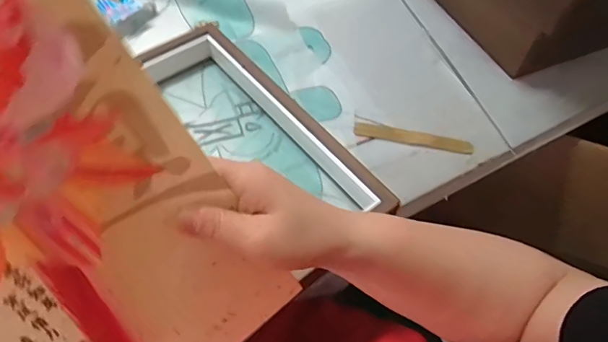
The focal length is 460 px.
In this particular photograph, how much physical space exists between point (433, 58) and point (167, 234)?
49.9 centimetres

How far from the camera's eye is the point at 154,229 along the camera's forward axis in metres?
0.28

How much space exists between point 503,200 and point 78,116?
742 millimetres

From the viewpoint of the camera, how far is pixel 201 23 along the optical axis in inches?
26.16

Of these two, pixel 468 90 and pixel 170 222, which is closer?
pixel 170 222

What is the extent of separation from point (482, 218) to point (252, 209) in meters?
0.68

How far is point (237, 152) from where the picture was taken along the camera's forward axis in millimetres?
541

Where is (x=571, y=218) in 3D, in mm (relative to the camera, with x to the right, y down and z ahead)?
(451, 81, 771)

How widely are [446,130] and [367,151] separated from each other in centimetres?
13.6

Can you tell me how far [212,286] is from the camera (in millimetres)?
309

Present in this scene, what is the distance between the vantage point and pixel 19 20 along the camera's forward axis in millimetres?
192

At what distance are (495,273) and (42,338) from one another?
324 millimetres

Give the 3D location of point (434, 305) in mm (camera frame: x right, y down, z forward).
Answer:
(97, 100, 339)

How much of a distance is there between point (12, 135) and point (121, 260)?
0.329ft

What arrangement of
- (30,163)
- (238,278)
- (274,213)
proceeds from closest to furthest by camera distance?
(30,163) → (274,213) → (238,278)

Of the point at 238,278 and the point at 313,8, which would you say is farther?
the point at 313,8

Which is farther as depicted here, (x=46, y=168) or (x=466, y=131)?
(x=466, y=131)

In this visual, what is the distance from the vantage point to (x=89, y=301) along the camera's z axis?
0.885 feet

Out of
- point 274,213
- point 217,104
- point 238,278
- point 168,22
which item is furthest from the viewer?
point 168,22

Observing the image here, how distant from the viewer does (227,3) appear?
2.175 ft

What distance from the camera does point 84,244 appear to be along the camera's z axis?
0.826 feet

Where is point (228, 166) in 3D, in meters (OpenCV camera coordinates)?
(-0.046, -0.003, 0.279)

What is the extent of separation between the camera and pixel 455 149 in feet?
1.83
